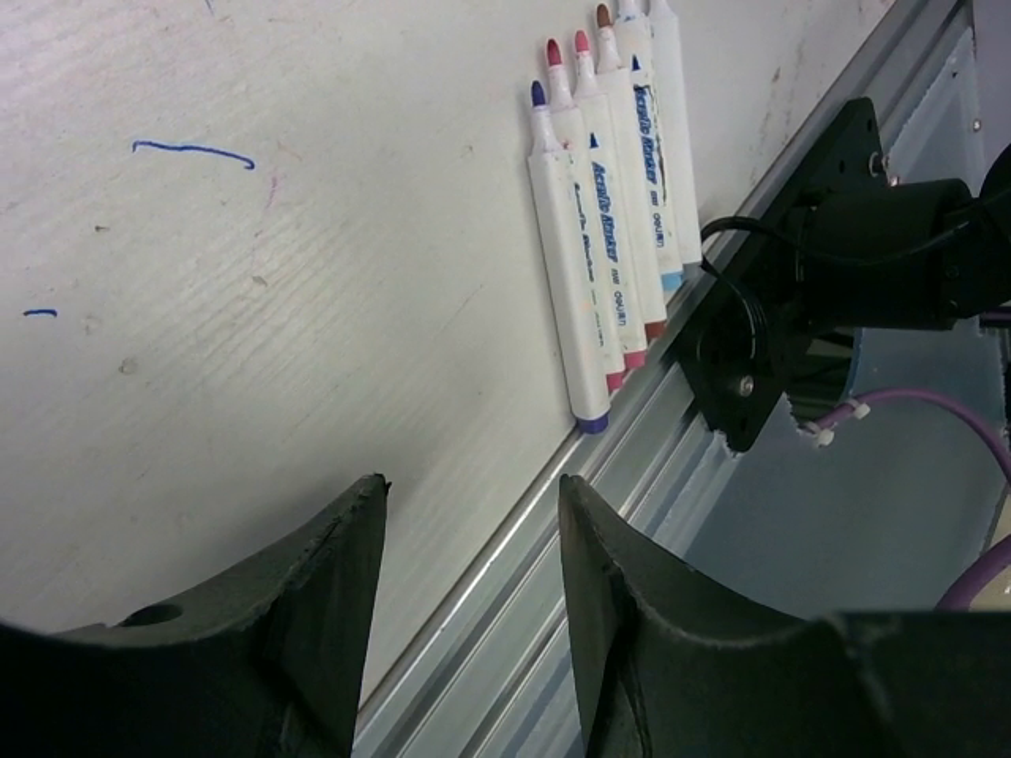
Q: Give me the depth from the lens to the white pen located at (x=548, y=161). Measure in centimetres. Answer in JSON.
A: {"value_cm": 18.4}
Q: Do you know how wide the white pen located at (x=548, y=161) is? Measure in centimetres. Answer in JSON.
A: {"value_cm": 1.3}
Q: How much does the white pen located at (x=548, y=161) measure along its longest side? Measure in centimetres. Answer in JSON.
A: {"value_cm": 11.2}
